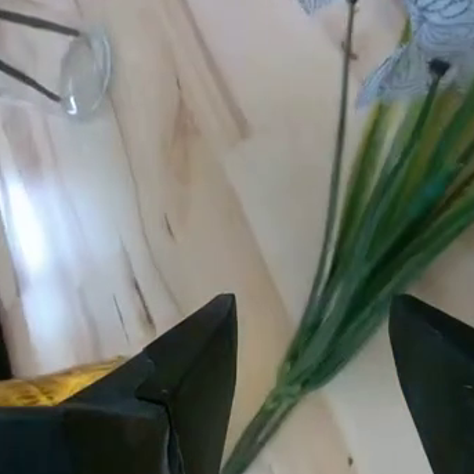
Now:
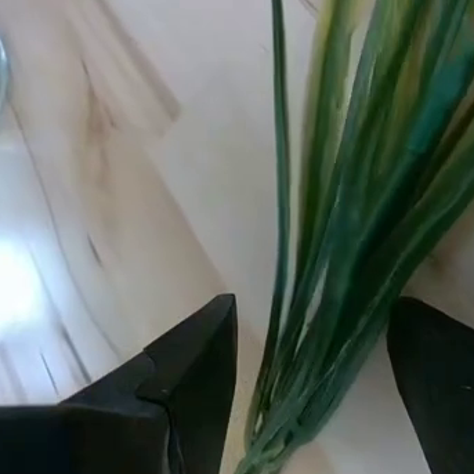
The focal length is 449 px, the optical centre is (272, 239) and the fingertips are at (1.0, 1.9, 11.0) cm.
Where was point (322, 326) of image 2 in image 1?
[337, 308]
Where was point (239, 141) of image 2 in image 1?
[293, 166]
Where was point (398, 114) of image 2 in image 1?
[407, 187]
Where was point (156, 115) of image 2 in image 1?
[231, 132]
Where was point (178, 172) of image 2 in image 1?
[243, 177]
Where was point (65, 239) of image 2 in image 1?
[144, 210]
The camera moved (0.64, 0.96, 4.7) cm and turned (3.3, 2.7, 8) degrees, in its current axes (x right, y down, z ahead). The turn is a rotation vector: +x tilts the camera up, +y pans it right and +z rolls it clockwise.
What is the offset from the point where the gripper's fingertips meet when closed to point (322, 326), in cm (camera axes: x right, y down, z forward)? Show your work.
Same point in image 1: (337, 308)
Lens distortion: small
Without the rotation = (337, 308) rotated by (-3.3, -2.7, -8) degrees = (327, 326)
Disparity in x = 327 - 322 = 5 px, too small to triangulate
Estimated depth: about 10.7 cm
Right of the camera = (x - centre x) * depth / focal length = (322 - 272) * 10.7 / 449 = 1.2 cm
Down from the camera = (y - centre y) * depth / focal length = (326 - 239) * 10.7 / 449 = 2.1 cm
Offset = (right, down, depth) - fingertips = (1.2, 2.1, 10.7) - (1.0, 1.9, 11.0) = (0.2, 0.2, -0.3) cm
Is that point where the fingertips would close? yes
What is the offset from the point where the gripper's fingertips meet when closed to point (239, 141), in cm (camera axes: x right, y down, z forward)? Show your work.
Same point in image 1: (293, 166)
Lens distortion: small
Without the rotation = (293, 166) rotated by (-3.3, -2.7, -8) degrees = (263, 192)
Disparity in y = 192 - 141 = 51 px
Pixels from centre = 192 - 239 = -47 px
Depth = (focal length * move down - pixels from centre * move ahead) / disparity = (449 * 0.96 - (-47) * 4.7) / 51 = (431.04 - (-220.9)) / 51 = 651.94 / 51 = 12.8 cm
Right of the camera = (x - centre x) * depth / focal length = (239 - 272) * 12.8 / 449 = -0.9 cm
Down from the camera = (y - centre y) * depth / focal length = (141 - 239) * 12.8 / 449 = -2.8 cm
Offset = (right, down, depth) - fingertips = (-0.9, -2.8, 12.8) - (1.0, 1.9, 11.0) = (-1.9, -4.7, 1.8) cm
Is that point where the fingertips would close? no
